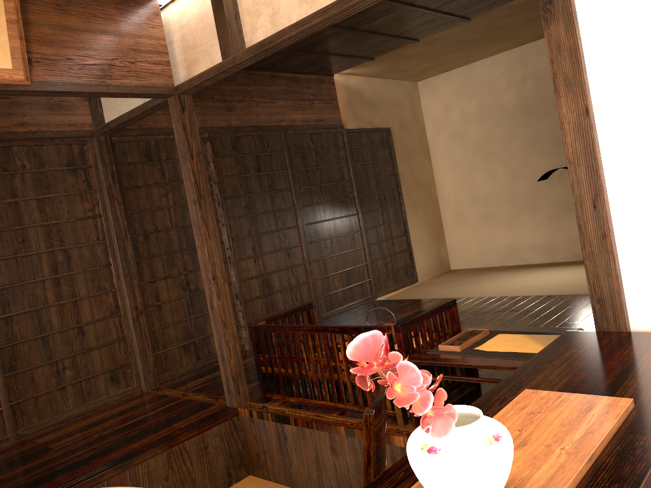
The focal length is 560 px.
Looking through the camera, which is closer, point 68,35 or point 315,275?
point 68,35

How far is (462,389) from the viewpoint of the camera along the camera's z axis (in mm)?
3141

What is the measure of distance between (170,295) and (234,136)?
1599mm

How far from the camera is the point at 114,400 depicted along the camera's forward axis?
4226mm

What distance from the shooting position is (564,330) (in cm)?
275

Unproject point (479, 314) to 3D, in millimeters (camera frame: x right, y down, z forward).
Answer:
(1315, 747, 4828)

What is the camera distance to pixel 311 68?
592cm

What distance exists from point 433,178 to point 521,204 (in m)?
1.28

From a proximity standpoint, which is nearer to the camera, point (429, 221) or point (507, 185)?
point (507, 185)

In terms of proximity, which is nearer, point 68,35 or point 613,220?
point 613,220

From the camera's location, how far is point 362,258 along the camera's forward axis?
6418 millimetres

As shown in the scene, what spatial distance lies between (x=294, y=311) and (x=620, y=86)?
254cm

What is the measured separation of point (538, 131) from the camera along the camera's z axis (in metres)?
6.75

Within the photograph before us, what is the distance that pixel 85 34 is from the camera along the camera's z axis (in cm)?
312

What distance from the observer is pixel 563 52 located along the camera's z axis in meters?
1.93

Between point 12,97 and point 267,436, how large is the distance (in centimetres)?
287

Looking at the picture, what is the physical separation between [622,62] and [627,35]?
0.08m

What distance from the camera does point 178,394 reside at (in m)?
4.13

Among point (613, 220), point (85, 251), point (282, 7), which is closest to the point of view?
point (613, 220)

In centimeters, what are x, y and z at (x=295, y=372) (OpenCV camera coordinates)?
(-18, 86, 333)

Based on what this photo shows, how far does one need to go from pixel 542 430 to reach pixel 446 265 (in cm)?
663

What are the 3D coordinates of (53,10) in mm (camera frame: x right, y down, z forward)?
(-1452, -1161, 3011)

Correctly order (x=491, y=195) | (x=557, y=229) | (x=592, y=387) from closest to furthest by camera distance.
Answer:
1. (x=592, y=387)
2. (x=557, y=229)
3. (x=491, y=195)
